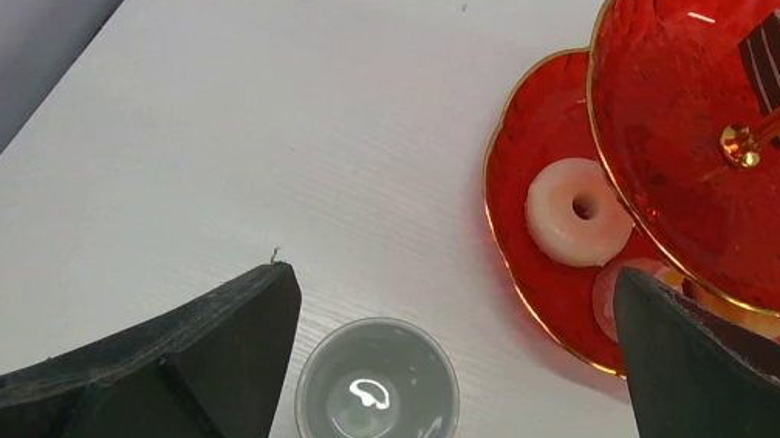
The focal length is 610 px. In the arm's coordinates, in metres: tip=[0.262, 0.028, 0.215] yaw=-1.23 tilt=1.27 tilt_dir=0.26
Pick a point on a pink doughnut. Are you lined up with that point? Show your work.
Pink doughnut: pixel (579, 223)
Where the gripper would land if lowered vertically: (393, 352)
Error right in the picture ≈ 0.112 m
Error up in the picture ≈ 0.086 m
Picture right, in the arm's axes = (cos(yaw), sin(yaw)) = (cos(-1.23), sin(-1.23)) = (0.334, -0.942)
Picture up, in the arm's axes = (-sin(yaw), cos(yaw)) = (0.942, 0.334)
Move = error right * picture right + error up * picture up = 0.112 * (0.334, -0.942) + 0.086 * (0.942, 0.334) = (0.118, -0.077) m
Target = tip + move = (0.262, 0.028) + (0.118, -0.077) = (0.380, -0.049) m
Length of the move = sqrt(0.118^2 + (-0.077)^2) = 0.141 m
Lined up (within 0.02 m)? 0.141 >= 0.02, so no
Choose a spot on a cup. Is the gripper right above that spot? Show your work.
Cup: pixel (376, 393)
Where the gripper would land if lowered vertically: (393, 352)
Error right in the picture ≈ -0.004 m
Error up in the picture ≈ -0.017 m
Picture right, in the arm's axes = (cos(yaw), sin(yaw)) = (cos(-1.23), sin(-1.23)) = (0.334, -0.942)
Picture up, in the arm's axes = (-sin(yaw), cos(yaw)) = (0.942, 0.334)
Move = error right * picture right + error up * picture up = -0.004 * (0.334, -0.942) + (-0.017) * (0.942, 0.334) = (-0.017, -0.002) m
Target = tip + move = (0.262, 0.028) + (-0.017, -0.002) = (0.245, 0.026) m
Length of the move = sqrt((-0.017)^2 + (-0.002)^2) = 0.017 m
Lined up (within 0.02 m)? 0.017 < 0.02, so yes
